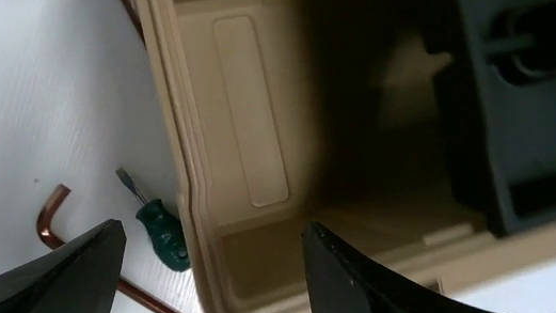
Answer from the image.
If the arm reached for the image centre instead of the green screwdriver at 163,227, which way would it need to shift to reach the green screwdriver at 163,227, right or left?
Left.

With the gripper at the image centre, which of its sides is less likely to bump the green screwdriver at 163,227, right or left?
Right.

